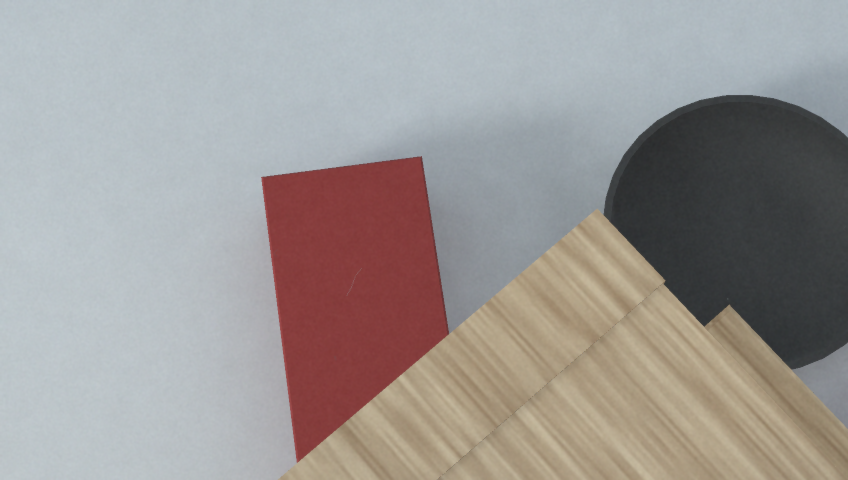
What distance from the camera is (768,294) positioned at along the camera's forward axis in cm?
71.1

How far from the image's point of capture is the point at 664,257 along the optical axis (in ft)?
2.344

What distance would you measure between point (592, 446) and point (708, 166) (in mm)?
456

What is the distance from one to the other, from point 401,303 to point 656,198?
12.0 cm

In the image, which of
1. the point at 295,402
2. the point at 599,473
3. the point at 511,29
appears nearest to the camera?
the point at 599,473

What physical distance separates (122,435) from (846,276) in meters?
0.290

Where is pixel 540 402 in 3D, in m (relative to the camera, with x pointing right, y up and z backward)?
(0.018, -0.026, -0.283)

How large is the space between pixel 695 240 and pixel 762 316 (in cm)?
4.0

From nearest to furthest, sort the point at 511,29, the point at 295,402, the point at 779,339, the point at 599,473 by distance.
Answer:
the point at 599,473, the point at 295,402, the point at 779,339, the point at 511,29

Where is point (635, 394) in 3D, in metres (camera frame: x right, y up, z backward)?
(0.033, -0.024, -0.283)

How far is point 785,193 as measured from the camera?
723 mm

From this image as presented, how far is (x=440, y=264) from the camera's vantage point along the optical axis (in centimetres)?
71.6

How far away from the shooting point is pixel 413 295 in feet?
2.198

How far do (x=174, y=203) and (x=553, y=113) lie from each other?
15.9cm

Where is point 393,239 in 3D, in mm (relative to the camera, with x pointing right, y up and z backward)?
(-12, 0, -676)

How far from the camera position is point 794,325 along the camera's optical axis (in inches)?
27.70

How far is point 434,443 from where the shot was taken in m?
0.280

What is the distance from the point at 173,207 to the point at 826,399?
27.0 centimetres

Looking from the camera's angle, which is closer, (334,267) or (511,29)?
(334,267)

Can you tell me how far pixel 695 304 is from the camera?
70.9 cm

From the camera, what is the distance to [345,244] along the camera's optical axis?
0.675 m
